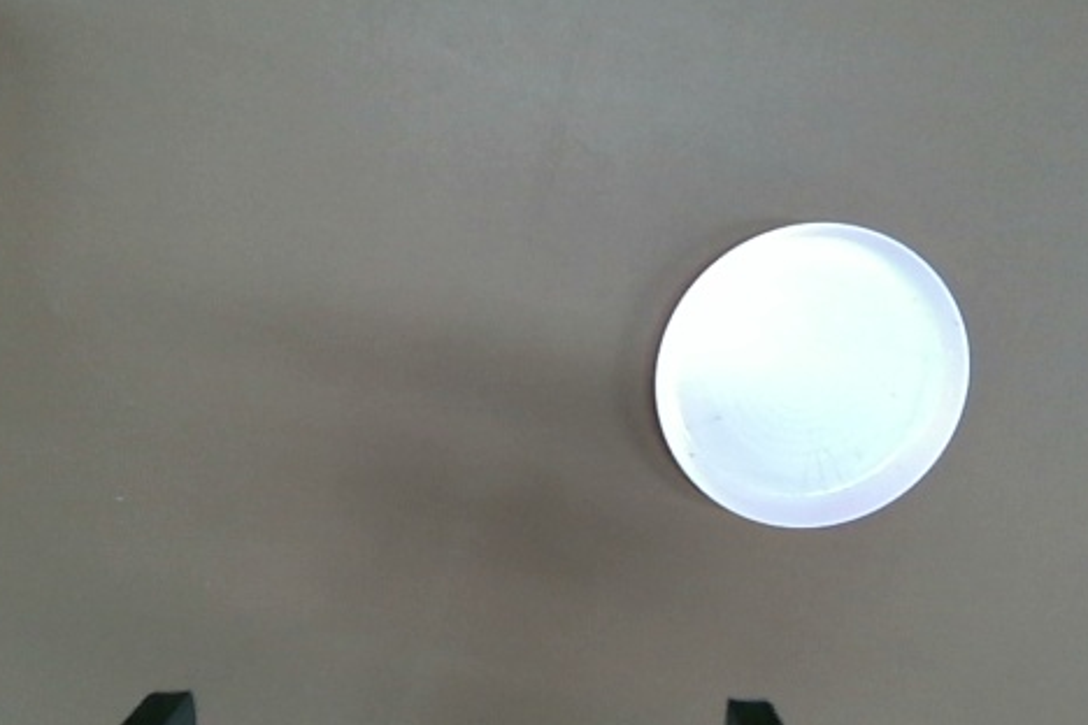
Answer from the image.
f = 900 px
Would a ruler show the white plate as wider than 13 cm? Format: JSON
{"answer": true}
